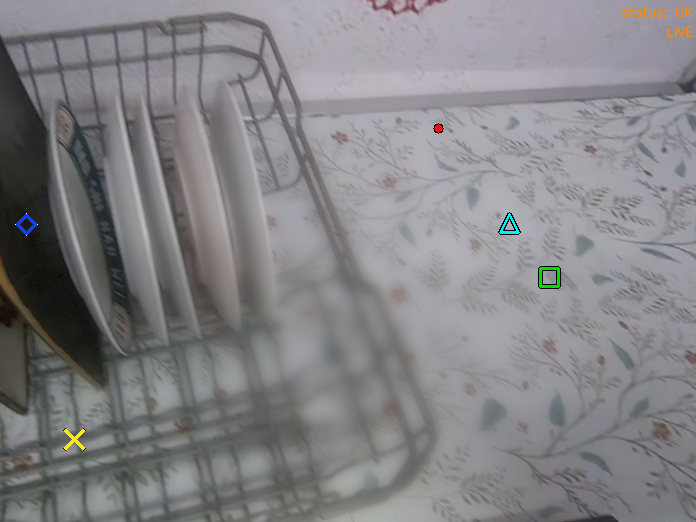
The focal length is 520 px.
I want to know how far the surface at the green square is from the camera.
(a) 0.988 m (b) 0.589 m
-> b
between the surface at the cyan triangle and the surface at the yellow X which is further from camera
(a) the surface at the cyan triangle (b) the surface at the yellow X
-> a
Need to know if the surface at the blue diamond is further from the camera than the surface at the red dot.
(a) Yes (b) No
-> b
